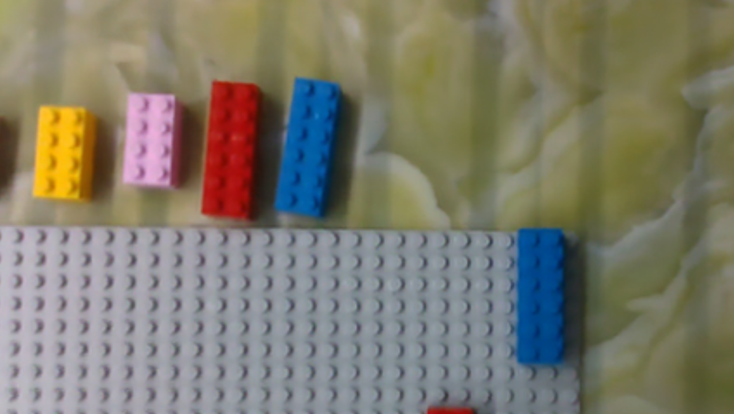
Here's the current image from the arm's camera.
[request] How wide does the blue brick at (542, 243) measure? Roughly is fine.
[reply] Somewhere near 16 millimeters.
[request] In the real world, how wide is the separate blue block at (314, 106)? Roughly is fine.
[reply] Something like 17 millimeters.
[request] Determine the length of the blue brick at (542, 243). Roughly is fine.
[reply] My estimate is 47 millimeters.
[request] Length of the separate blue block at (314, 106)? Roughly is fine.
[reply] Probably 47 millimeters.
[request] Tell me how far into the scene the separate blue block at (314, 106) sits, measured from the camera. Roughly is fine.
[reply] 277 millimeters.
[request] Checking: how far is the blue brick at (542, 243) from my camera right now? Roughly is fine.
[reply] About 277 millimeters.
